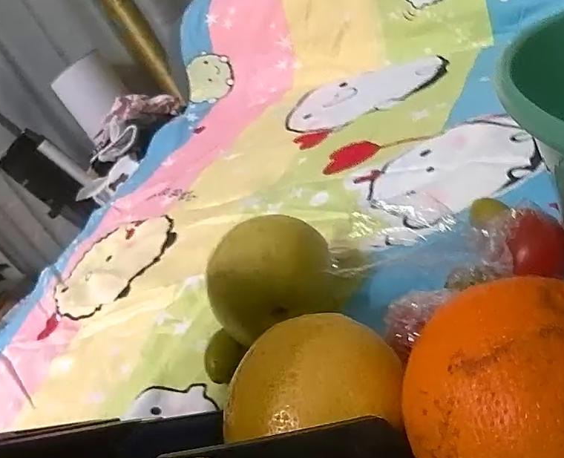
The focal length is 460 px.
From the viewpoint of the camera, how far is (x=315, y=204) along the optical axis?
28.2 cm

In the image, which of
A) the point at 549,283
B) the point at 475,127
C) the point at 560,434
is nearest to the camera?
the point at 560,434

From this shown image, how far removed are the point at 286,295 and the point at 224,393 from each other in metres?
0.06

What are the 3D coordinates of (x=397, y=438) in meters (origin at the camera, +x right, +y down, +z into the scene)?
(0.025, 0.044, 0.089)

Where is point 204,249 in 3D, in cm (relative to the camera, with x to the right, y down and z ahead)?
(-5.4, 1.3, 31.7)

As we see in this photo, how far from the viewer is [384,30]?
1.621ft

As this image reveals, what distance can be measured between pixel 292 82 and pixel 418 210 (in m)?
0.39

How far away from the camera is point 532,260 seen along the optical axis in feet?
0.43

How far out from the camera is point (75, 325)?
34.3 centimetres

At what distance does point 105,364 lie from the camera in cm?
27.0

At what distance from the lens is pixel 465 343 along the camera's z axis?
8.3 cm

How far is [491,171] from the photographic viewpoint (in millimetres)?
219

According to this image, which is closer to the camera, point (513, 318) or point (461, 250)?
point (513, 318)

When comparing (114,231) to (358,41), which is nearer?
(114,231)

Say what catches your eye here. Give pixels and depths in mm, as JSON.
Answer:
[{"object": "orange", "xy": [537, 410], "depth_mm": 67}]

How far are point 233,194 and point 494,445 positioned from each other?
31.6cm

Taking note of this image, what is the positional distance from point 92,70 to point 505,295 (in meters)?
1.24

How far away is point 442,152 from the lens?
10.17 inches
